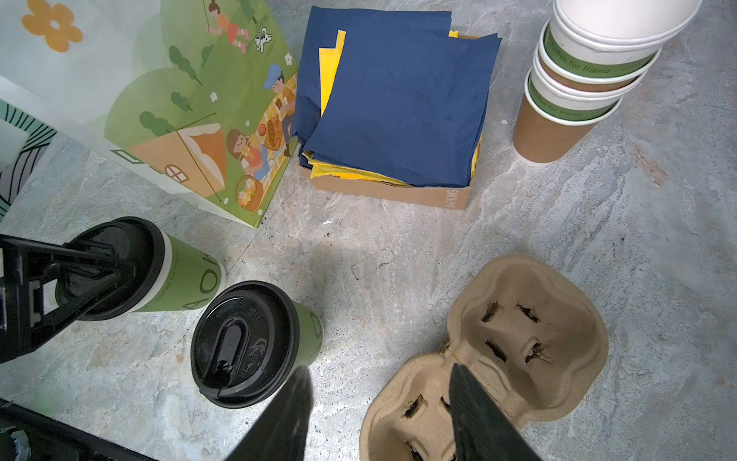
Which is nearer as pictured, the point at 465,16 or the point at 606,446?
the point at 606,446

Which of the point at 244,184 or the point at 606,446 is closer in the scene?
the point at 606,446

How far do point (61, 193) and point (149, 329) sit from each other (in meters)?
0.315

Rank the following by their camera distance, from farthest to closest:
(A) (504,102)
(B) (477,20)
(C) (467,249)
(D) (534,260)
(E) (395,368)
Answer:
(B) (477,20) → (A) (504,102) → (C) (467,249) → (E) (395,368) → (D) (534,260)

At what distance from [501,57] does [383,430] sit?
470mm

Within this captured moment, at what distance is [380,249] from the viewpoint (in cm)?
33.6

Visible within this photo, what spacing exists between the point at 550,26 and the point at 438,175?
6.09 inches

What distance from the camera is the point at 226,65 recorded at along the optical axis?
0.911 feet

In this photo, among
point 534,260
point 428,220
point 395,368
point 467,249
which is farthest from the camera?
point 428,220

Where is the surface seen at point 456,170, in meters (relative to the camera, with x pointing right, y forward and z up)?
(0.104, 0.310, 0.065)

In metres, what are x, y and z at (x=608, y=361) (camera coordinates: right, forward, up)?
(0.236, 0.255, -0.121)

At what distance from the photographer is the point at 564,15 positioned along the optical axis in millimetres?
184

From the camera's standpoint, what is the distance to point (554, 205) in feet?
1.021

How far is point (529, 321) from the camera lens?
0.248 metres

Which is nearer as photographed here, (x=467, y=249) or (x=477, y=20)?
(x=467, y=249)

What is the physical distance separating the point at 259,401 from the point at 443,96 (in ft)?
1.168

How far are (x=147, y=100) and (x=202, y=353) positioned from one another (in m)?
0.194

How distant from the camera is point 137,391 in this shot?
34.0cm

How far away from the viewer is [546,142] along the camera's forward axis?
0.929ft

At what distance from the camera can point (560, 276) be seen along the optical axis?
8.66 inches

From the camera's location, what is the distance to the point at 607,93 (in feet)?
0.682

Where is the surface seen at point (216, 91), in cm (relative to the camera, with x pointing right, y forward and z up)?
(-15.2, 27.6, 13.2)

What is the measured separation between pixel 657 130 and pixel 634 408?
0.986ft
